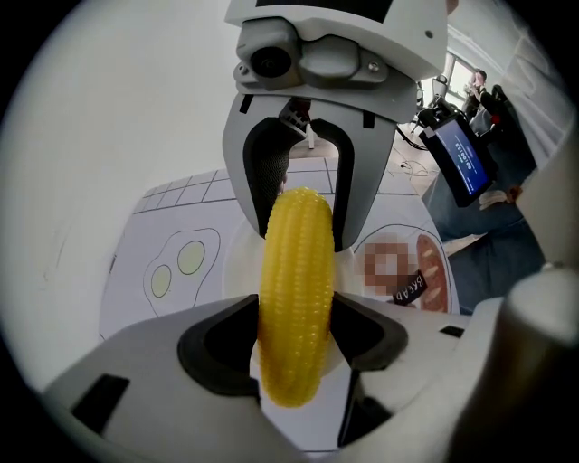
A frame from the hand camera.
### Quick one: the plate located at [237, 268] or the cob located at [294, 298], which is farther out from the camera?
The plate.

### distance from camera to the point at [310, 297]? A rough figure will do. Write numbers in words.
Three inches.

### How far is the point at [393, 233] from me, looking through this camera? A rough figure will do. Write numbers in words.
Five inches.

